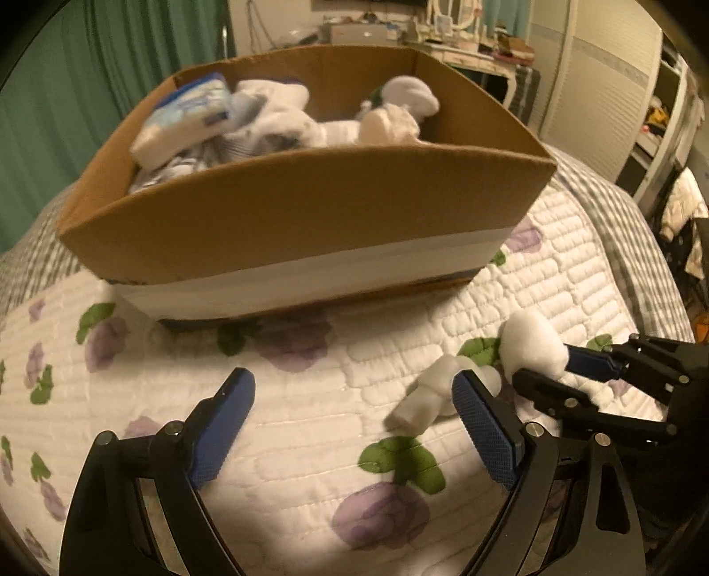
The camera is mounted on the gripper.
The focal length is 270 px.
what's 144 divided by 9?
It's 16
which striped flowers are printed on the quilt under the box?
They're not striped, they're plain purple
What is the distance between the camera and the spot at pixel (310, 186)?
3.2 inches
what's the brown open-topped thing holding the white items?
A cardboard box
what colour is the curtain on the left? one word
Green
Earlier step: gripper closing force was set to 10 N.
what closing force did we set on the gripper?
The gripper closing force was set to 10 N.
